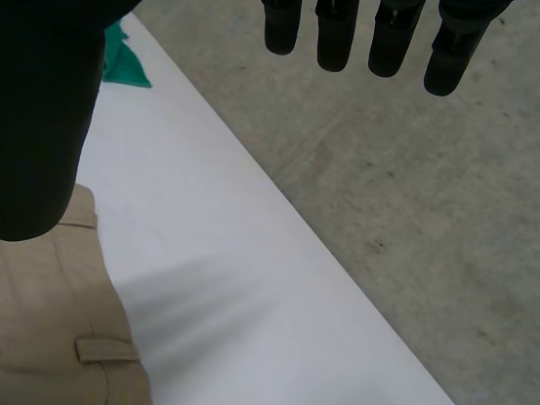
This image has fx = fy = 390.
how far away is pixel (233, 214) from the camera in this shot 530 millimeters.
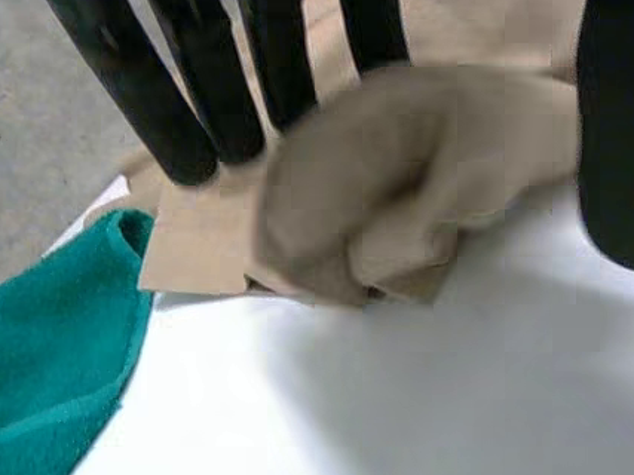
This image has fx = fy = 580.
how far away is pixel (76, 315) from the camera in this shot 329 millimeters.
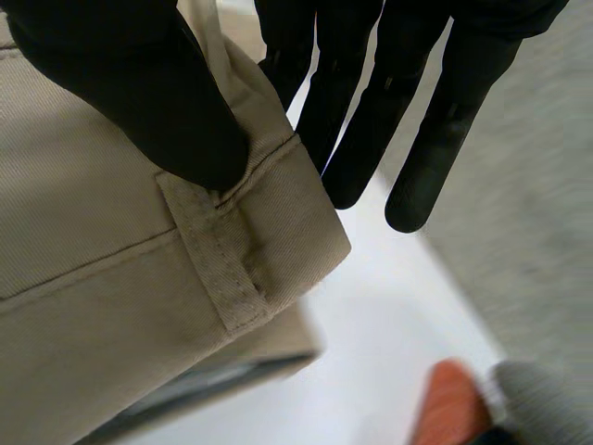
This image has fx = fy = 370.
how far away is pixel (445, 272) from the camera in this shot 591 millimeters.
